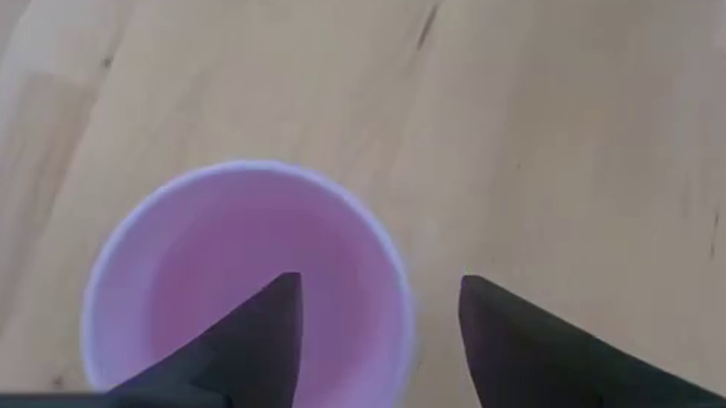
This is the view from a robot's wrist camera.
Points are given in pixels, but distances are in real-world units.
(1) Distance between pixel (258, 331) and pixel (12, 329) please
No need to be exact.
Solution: Around 18 centimeters.
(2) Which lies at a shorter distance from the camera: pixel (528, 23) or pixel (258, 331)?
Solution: Pixel (258, 331).
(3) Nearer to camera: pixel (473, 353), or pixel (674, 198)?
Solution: Pixel (473, 353).
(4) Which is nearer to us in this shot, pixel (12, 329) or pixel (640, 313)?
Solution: Pixel (12, 329).
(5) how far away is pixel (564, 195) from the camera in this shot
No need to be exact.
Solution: Around 23 centimeters.
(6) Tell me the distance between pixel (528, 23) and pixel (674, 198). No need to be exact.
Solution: Around 11 centimeters.
